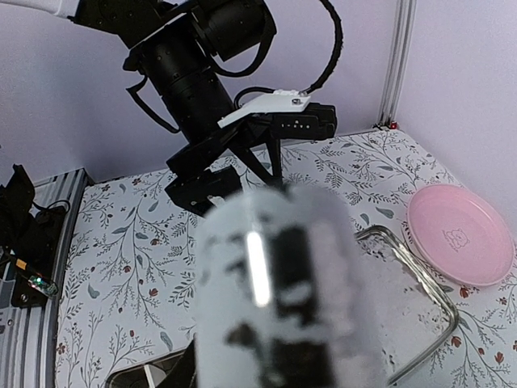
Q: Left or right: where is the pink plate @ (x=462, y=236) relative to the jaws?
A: Right.
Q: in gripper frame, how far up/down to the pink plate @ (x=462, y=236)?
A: 122 millimetres down.
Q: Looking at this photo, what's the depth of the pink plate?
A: About 344 millimetres.
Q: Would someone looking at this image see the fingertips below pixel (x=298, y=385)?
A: No.
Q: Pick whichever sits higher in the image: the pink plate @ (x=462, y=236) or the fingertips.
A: The pink plate @ (x=462, y=236).
